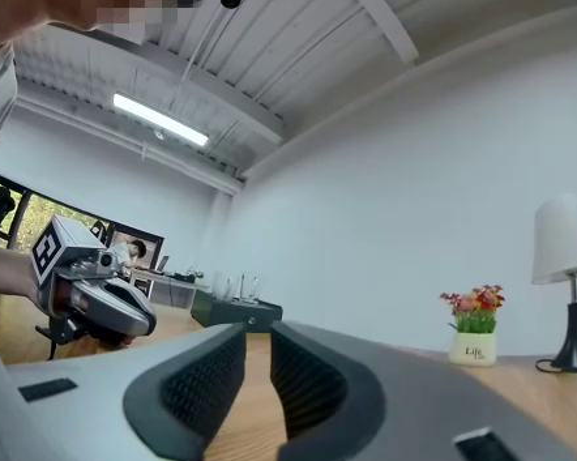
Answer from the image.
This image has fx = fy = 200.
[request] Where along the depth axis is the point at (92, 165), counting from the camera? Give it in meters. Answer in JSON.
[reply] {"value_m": 2.12}
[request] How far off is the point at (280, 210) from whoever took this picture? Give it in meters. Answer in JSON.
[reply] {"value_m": 2.15}
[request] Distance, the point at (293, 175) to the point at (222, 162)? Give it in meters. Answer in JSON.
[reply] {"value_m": 1.89}
